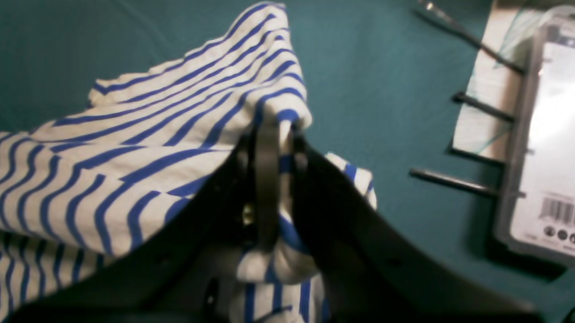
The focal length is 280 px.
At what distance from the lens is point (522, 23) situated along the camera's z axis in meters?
0.17

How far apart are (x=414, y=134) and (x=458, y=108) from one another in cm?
3.0

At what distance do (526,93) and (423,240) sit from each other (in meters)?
0.10

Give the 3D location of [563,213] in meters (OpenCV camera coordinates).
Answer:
(0.131, 0.025, 0.134)

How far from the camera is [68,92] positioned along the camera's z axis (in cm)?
22.8

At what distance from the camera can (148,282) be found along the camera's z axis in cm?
5.0

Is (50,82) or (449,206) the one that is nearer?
(449,206)

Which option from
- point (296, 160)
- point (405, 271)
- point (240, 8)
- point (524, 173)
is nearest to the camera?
point (405, 271)

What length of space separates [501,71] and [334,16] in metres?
0.11

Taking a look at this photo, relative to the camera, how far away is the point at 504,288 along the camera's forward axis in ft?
0.50

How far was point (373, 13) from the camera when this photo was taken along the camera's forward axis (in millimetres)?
190

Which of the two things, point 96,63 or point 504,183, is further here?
point 96,63

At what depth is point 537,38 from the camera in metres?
0.16

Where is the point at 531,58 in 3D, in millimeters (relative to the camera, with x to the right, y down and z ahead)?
(137, -58, 158)

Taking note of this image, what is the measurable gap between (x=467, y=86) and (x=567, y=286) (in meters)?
0.12

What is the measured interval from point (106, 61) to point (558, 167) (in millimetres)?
308

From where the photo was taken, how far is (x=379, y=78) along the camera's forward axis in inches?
7.16

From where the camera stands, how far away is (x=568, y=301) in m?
0.15

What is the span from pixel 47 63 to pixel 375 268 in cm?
31.3

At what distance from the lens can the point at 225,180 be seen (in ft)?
0.28

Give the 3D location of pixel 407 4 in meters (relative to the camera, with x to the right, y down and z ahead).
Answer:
(0.080, -0.105, 0.186)

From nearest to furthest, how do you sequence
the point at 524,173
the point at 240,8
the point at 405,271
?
the point at 405,271 < the point at 524,173 < the point at 240,8

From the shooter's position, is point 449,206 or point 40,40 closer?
point 449,206
